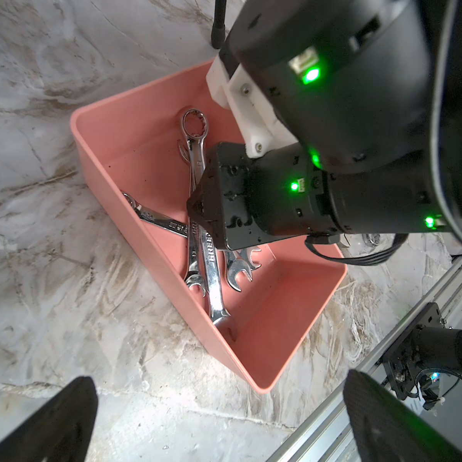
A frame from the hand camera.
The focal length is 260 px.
Robot, how far forward along the gripper's axis is the salmon-pink plastic storage box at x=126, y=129 from your fingertips? Measure in m.
0.169 metres
aim check on the wrench at x=236, y=265, tolerance 0.04 metres
no
what in-plane offset gets the end effector aligned with the salmon-pink plastic storage box in the wrist cam view
Measure in m.
0.079 metres to the left / 0.068 metres up
What is the remaining forward travel for the fingers to reach the wrench at x=236, y=265? Measure in m.
0.183 metres
